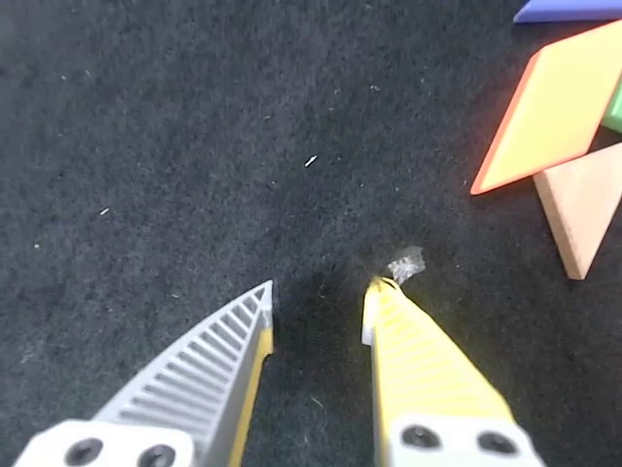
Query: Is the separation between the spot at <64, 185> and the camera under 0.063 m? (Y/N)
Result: N
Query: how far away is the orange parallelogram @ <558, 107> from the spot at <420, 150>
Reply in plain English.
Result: Around 0.041 m.
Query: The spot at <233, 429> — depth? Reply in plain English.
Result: About 0.090 m from the camera.
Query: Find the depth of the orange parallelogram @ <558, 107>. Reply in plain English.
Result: Around 0.132 m.
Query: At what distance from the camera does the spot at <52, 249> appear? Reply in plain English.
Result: The spot at <52, 249> sits about 0.145 m away.
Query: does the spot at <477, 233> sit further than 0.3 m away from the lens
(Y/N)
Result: N
